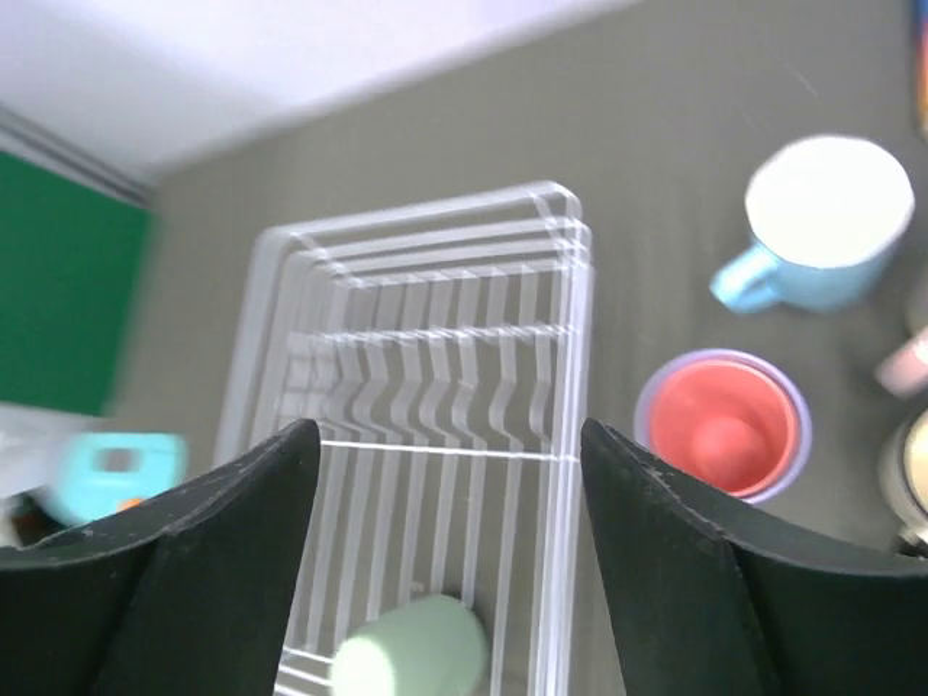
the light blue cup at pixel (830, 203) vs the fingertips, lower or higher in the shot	Higher.
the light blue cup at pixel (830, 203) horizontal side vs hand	Right.
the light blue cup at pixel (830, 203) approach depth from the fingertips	0.201 m.
